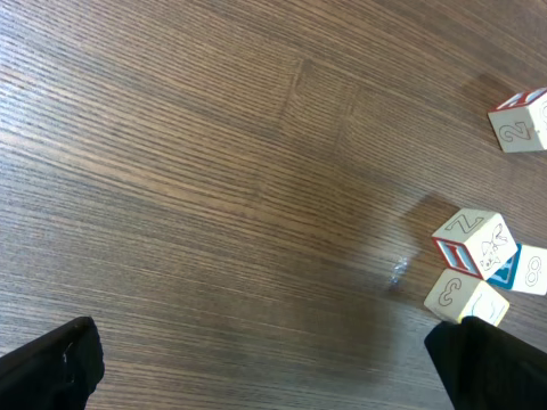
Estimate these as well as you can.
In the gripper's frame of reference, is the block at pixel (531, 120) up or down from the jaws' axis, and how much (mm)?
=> Up: 23 mm
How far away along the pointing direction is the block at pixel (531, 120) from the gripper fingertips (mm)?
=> 147 mm
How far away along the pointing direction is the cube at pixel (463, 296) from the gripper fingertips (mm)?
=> 104 mm
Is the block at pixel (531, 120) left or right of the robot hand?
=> Right
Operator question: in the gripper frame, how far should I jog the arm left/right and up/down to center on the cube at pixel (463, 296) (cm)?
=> Right: 11.0 cm, down: 7.4 cm
